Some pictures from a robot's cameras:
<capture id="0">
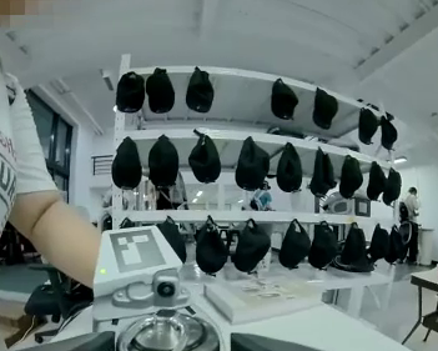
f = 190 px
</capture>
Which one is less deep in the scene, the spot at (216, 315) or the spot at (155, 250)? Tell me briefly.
I'd say the spot at (155, 250).

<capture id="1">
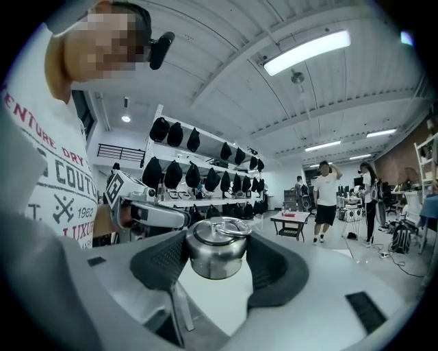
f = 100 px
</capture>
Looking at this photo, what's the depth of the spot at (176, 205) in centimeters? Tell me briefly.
88.0 cm, roughly.

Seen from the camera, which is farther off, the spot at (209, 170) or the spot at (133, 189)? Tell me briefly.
The spot at (209, 170) is the farther one.

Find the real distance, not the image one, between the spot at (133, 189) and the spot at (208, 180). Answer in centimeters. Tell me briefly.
93.4 cm

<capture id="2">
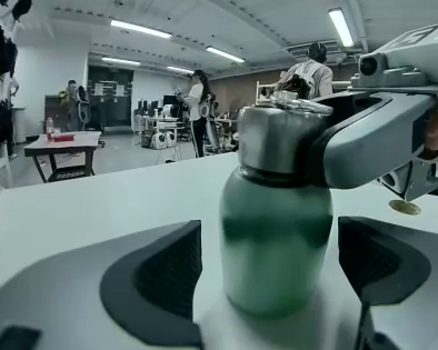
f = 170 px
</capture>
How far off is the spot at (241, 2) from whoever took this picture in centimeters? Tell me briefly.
About 192.4 cm from the camera.

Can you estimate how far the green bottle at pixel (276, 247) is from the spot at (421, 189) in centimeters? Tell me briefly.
roughly 13.8 cm

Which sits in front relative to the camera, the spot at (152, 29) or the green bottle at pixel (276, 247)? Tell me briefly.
The closer one is the green bottle at pixel (276, 247).

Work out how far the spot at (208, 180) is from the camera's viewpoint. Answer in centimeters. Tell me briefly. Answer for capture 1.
Estimated at 110.8 cm.

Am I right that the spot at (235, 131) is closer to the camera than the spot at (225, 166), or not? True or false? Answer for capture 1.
false

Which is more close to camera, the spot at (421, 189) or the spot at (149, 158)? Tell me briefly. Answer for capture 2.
The closer one is the spot at (421, 189).

